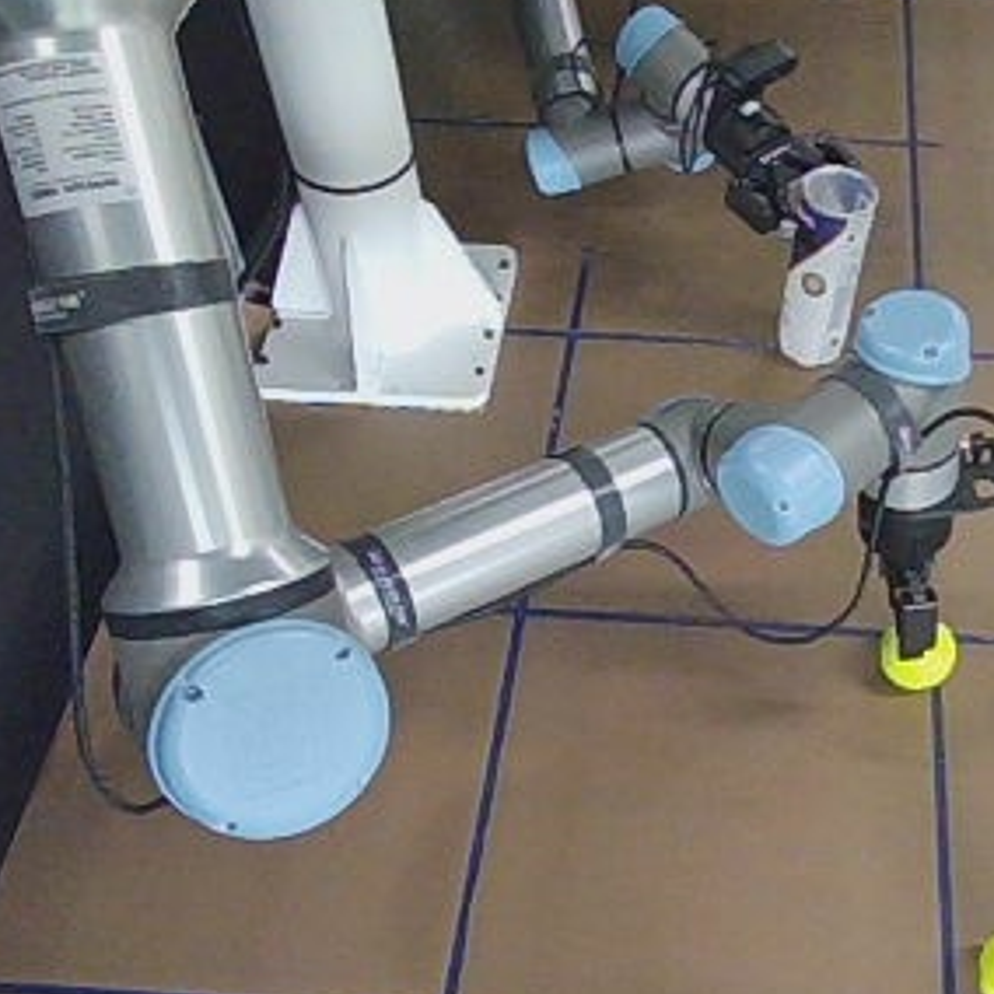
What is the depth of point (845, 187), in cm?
132.1
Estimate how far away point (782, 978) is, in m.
1.04
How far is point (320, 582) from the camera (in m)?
0.66
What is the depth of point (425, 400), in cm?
140.8
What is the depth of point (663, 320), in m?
1.50
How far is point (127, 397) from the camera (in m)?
0.60
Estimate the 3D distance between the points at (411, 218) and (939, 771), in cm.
76.7
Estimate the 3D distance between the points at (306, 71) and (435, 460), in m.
0.38
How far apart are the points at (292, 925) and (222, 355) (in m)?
0.59
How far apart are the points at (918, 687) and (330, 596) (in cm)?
65.7
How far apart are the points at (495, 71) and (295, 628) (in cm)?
140.7
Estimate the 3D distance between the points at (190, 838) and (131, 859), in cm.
5.1
